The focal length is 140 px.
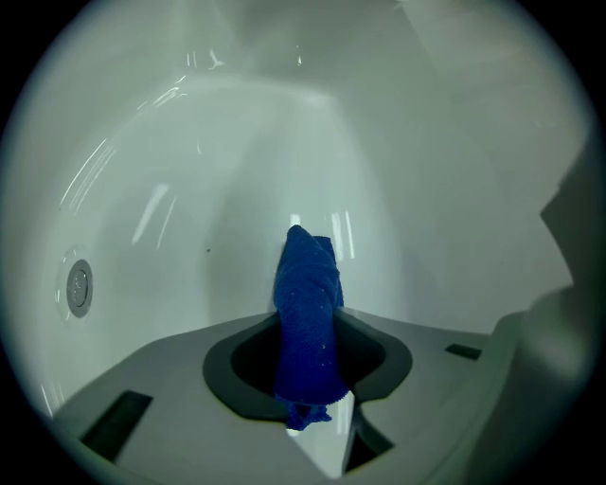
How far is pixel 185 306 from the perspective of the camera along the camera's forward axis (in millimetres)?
108

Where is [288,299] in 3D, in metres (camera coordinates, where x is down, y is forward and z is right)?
(0.036, 0.090, -0.008)

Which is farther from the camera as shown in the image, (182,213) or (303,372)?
(182,213)

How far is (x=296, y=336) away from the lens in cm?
7.6

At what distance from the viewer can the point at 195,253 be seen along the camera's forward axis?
11.7cm

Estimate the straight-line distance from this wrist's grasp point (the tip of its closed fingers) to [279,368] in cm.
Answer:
5.0

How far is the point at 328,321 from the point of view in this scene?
0.08 meters

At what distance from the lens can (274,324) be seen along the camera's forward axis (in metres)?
0.08

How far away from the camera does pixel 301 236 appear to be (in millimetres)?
115

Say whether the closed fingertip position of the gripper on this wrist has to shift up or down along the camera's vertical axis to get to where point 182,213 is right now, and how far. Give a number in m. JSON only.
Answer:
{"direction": "up", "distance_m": 0.085}

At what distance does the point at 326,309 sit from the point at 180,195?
17.8 cm

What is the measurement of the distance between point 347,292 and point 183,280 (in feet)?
0.51

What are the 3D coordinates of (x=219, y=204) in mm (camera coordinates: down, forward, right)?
(-39, 127, -81)

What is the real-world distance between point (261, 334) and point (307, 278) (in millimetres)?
45

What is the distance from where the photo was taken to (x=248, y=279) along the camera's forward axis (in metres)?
0.12

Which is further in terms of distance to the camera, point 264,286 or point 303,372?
point 264,286

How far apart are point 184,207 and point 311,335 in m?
0.16

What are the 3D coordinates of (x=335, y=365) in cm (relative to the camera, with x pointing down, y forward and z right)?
(7.6, 7.3, 2.2)

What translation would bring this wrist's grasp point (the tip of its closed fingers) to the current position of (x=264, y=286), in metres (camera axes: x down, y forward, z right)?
(-0.016, 0.010, -0.040)

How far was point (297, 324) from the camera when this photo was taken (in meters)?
0.08

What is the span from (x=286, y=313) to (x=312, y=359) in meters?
0.03

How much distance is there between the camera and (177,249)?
11.5 cm

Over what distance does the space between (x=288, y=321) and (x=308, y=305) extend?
0.02m
